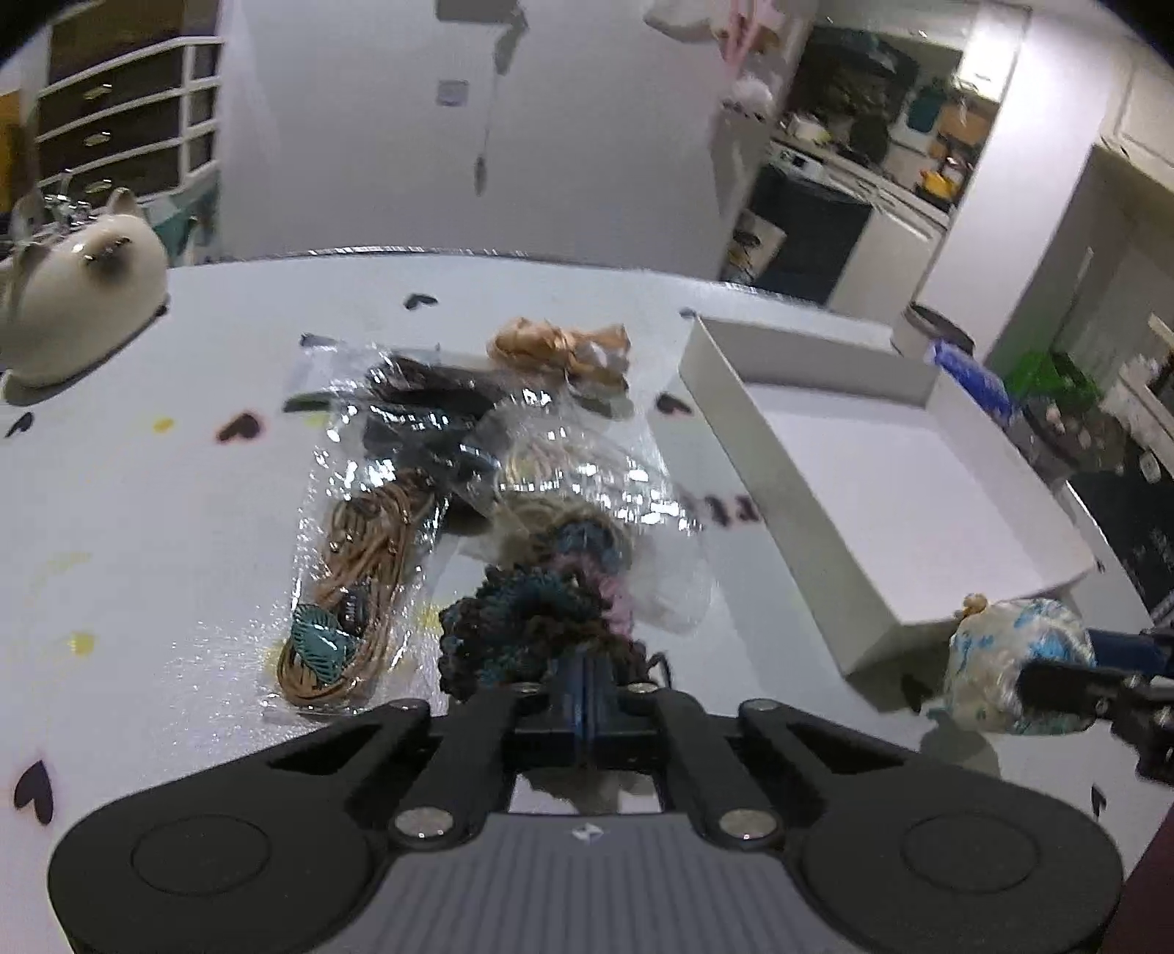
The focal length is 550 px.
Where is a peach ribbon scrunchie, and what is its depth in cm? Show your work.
Pixel: (532, 346)
Edge pixels: (491, 341), (626, 357)
Apparent span = sqrt((626 - 491)^2 + (357 - 341)^2) = 136 px
True span ≈ 9.0 cm
Depth = focal length * true span / apparent span = 550 * 9.0 / 136 = 36.4 cm
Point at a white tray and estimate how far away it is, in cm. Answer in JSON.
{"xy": [899, 505], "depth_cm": 37.2}
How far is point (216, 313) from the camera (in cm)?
35.9
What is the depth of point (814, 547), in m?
0.280
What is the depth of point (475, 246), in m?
1.036
